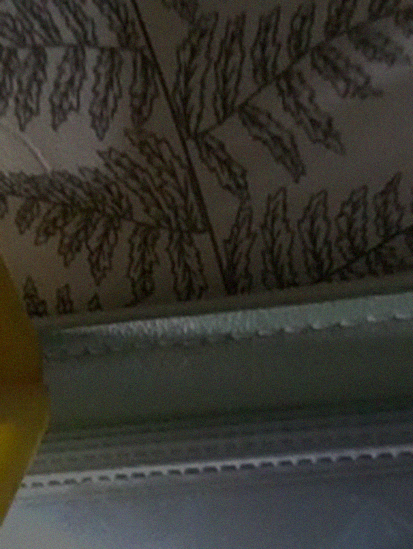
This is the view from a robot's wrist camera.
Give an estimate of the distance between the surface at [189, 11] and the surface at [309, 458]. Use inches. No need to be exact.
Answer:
~2 inches
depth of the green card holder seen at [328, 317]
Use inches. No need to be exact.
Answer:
~4 inches
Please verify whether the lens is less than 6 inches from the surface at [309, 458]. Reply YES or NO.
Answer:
YES
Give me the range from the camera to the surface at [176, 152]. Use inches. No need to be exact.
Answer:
~4 inches
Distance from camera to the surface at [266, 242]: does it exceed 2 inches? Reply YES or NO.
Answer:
YES
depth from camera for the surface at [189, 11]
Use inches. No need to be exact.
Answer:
~3 inches
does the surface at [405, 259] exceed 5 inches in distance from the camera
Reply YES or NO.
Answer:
NO
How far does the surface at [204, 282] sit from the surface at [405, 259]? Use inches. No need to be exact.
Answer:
~1 inch
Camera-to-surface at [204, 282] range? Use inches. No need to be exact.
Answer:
~4 inches
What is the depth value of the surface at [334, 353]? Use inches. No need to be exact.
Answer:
~4 inches
